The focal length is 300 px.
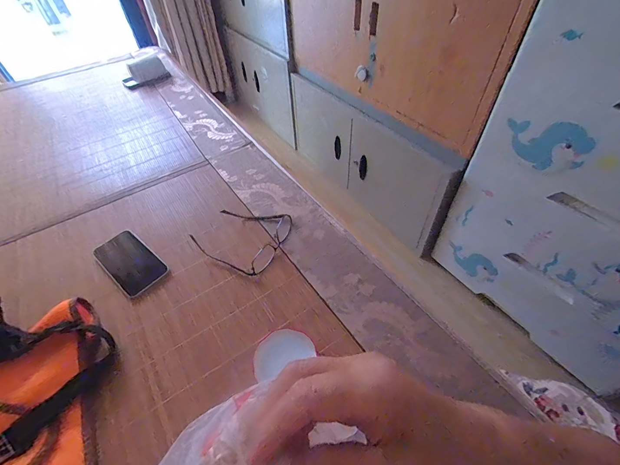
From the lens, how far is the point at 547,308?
77.2 centimetres

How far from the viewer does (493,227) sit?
2.606ft

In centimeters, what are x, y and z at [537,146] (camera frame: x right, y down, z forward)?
(46.5, -17.5, 61.4)

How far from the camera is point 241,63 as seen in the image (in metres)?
1.653

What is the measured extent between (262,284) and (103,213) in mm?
391

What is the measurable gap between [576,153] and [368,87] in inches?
22.94

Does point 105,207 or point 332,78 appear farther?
point 332,78

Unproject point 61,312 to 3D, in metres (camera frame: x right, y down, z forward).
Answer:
(-0.349, 0.113, 0.423)

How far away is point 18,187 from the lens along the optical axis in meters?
0.695

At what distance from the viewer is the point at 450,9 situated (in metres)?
0.660

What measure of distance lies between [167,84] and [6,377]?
36.56 inches

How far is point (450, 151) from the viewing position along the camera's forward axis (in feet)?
2.583

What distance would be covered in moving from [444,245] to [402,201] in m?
0.205

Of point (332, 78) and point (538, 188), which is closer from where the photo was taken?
point (538, 188)

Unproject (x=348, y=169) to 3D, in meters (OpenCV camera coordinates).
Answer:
(0.159, -0.258, 1.229)

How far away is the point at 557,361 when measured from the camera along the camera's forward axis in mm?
824

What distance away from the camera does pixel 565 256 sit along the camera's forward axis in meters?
0.665

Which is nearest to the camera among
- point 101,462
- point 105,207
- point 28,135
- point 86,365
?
point 101,462

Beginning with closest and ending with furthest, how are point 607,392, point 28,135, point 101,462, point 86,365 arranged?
point 101,462, point 86,365, point 607,392, point 28,135

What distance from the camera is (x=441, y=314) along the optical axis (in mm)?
1022

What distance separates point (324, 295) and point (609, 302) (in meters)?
0.658

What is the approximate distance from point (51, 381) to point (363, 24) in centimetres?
103.1

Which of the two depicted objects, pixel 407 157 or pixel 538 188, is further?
pixel 407 157
